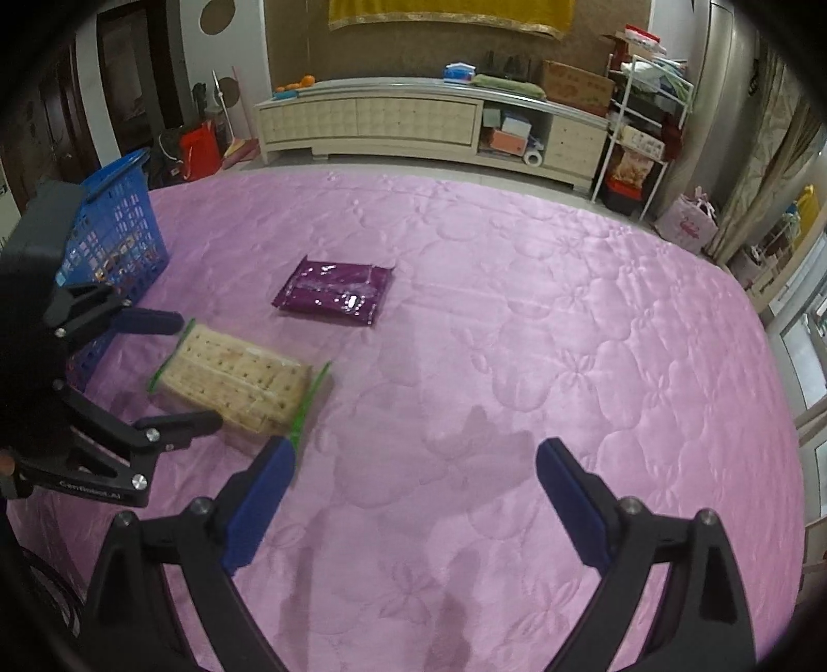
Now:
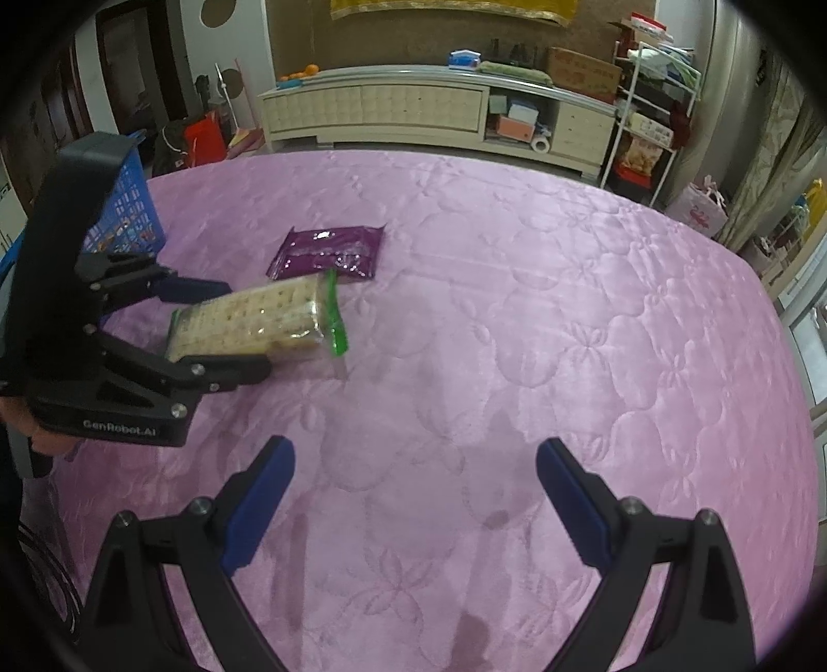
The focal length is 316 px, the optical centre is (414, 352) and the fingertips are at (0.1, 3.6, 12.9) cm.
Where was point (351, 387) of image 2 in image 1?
[360, 414]
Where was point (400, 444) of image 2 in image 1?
[408, 466]
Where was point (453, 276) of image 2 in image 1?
[452, 306]
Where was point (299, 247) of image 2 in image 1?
[307, 278]
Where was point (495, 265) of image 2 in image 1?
[492, 294]
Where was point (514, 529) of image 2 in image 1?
[510, 539]
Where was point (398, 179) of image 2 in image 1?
[397, 204]
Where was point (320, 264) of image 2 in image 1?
[326, 302]
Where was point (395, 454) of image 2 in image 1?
[404, 476]
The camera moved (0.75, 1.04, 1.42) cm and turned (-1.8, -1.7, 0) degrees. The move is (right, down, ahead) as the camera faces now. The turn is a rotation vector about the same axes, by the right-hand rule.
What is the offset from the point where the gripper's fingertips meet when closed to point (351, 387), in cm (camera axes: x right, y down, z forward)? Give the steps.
In image 1: (360, 414)
Lens distortion: small
Corrected for the turn = (360, 414) rotated by (1.8, 1.7, 0) degrees = (370, 403)
Disparity in x = 370 - 351 = 19 px
Pixels from centre = 370 - 414 = -44 px
Depth = (focal length · move right - pixels from centre · move ahead) / disparity = (316 · 0.75 - (-44) · 1.42) / 19 = (237 - (-62.48)) / 19 = 299.48 / 19 = 15.8 cm
Right of the camera = (x - centre x) · depth / focal length = (351 - 414) · 15.8 / 316 = -3.2 cm
Down from the camera = (y - centre y) · depth / focal length = (387 - 352) · 15.8 / 316 = 1.8 cm
Offset = (right, down, depth) - fingertips = (-3.2, 1.8, 15.8) - (0.1, 3.6, 12.9) = (-3.3, -1.8, 2.9) cm
Between the fingers? no
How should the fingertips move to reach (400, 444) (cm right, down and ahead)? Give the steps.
In image 1: (408, 466)
Lens distortion: small
Corrected for the turn = (408, 466) rotated by (1.8, 1.7, 0) degrees = (417, 455)
Disparity in x = 417 - 400 = 17 px
Pixels from centre = 417 - 414 = 3 px
Depth = (focal length · move right - pixels from centre · move ahead) / disparity = (316 · 0.75 - 3 · 1.42) / 17 = (237 - 4.26) / 17 = 232.74 / 17 = 13.7 cm
Right of the camera = (x - centre x) · depth / focal length = (400 - 414) · 13.7 / 316 = -0.6 cm
Down from the camera = (y - centre y) · depth / focal length = (444 - 352) · 13.7 / 316 = 4.0 cm
Offset = (right, down, depth) - fingertips = (-0.6, 4.0, 13.7) - (0.1, 3.6, 12.9) = (-0.7, 0.4, 0.8) cm
Between the fingers? maybe
